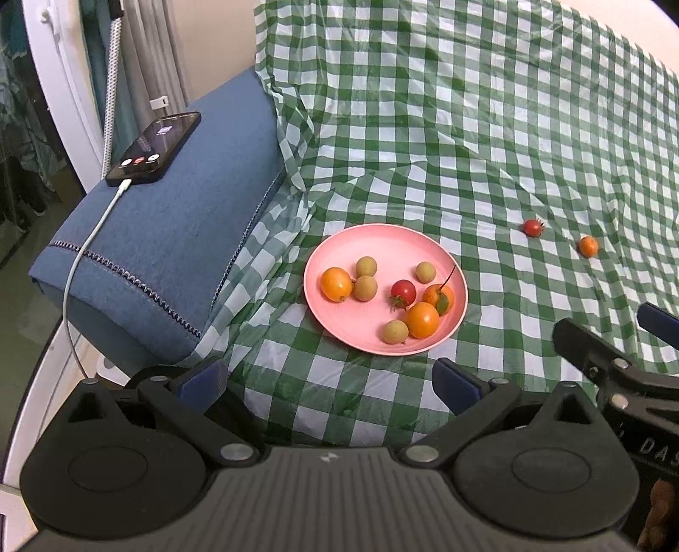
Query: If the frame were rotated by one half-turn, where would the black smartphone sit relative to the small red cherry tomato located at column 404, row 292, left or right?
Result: right
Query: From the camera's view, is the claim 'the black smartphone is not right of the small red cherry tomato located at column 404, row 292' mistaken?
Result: no
